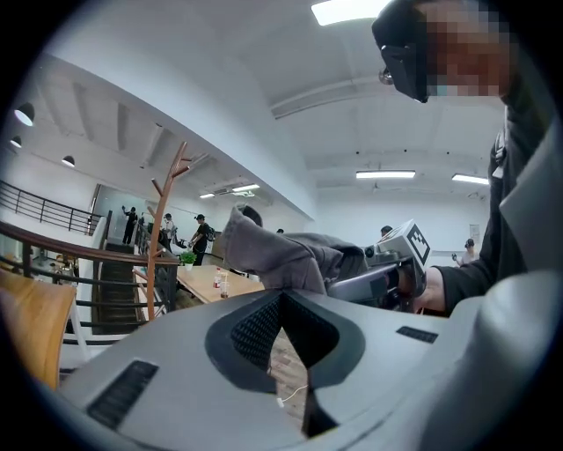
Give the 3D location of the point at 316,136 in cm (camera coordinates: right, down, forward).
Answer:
(67.7, -178.1, 239.7)

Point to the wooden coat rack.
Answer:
(157,236)

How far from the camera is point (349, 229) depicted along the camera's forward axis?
11.795 ft

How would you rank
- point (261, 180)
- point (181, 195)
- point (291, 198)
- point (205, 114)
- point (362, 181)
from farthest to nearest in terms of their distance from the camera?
point (181, 195) > point (362, 181) > point (291, 198) > point (261, 180) > point (205, 114)

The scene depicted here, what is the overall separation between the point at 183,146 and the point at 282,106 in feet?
6.691

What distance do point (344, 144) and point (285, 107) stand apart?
1.431 m

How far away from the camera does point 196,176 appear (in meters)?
4.720

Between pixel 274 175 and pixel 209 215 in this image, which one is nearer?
pixel 274 175

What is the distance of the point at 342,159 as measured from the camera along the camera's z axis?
9.369 feet

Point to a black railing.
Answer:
(106, 283)

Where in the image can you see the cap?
(280,257)

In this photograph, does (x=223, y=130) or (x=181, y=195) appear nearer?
(x=223, y=130)

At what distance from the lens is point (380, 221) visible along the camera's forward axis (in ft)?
10.529

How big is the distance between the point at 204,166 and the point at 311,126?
372.0cm

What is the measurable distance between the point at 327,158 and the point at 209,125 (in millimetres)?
2652

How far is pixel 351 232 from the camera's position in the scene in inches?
140.16

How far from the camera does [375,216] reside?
3291 mm

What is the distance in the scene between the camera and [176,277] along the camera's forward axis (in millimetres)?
944

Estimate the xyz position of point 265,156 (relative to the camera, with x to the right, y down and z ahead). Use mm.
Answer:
(-274, -1033, 1893)

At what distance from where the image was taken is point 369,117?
1658 millimetres
